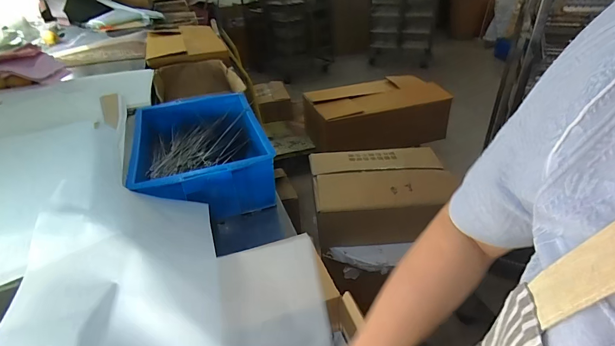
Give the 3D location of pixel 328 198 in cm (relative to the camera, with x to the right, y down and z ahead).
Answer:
(5.5, 6.6, 89.8)

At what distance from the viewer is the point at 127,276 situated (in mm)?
470

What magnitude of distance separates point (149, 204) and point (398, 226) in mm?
661

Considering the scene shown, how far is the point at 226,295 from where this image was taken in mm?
460

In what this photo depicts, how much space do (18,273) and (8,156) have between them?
1.192 feet

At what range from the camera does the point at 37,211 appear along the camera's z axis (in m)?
0.558

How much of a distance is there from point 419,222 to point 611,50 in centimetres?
84.3

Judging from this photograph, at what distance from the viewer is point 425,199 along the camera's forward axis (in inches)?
34.88

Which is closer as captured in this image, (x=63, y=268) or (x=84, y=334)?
(x=84, y=334)

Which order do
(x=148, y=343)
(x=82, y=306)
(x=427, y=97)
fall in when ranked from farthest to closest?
(x=427, y=97) → (x=82, y=306) → (x=148, y=343)

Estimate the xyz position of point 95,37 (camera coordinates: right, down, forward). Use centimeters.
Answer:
(-114.6, -73.2, 184.7)

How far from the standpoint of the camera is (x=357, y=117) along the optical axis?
4.527 ft

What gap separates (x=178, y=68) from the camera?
4.460 feet

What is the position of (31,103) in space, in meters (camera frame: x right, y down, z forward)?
(-0.847, -0.214, 1.049)

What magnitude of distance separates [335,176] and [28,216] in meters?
0.672

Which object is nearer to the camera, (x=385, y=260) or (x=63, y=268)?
(x=63, y=268)

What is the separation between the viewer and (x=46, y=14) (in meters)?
1.990

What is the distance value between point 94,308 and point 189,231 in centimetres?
18.1

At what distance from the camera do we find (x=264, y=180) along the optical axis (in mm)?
756

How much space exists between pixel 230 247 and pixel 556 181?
0.652 m

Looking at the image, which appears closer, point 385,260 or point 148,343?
point 148,343

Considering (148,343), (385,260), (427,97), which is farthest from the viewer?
(427,97)

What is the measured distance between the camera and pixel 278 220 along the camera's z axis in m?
0.803
